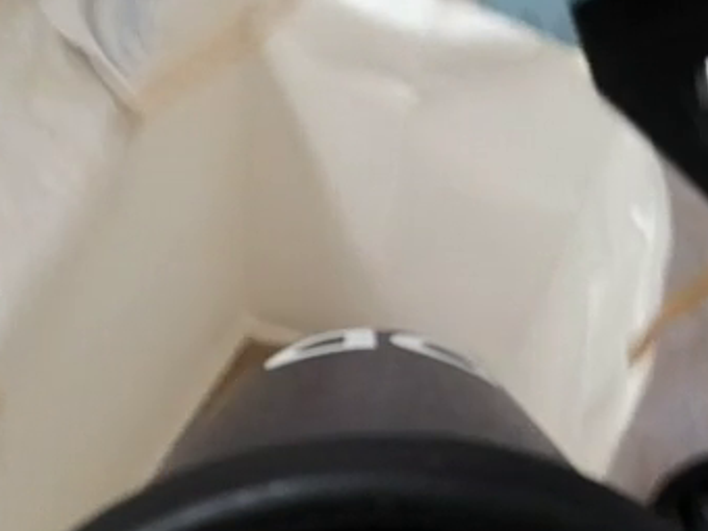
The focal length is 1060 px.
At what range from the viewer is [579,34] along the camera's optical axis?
165mm

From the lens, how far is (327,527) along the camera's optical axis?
0.269 ft

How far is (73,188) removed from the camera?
1.714 ft

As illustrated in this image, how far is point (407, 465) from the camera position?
0.082 m

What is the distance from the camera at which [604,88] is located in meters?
0.166

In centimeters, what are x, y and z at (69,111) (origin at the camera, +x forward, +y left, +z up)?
(54.5, 14.9, 8.1)

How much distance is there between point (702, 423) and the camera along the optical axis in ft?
1.741

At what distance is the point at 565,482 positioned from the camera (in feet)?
0.277

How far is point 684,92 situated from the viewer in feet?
0.518

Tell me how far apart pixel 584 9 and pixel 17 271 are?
388 millimetres

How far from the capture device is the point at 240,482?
8.2 cm

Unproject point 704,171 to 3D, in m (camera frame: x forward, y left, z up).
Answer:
(0.162, -0.055, 0.015)

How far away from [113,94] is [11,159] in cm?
6.6

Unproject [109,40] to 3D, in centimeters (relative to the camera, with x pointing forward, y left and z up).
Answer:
(56.8, 13.3, 12.3)
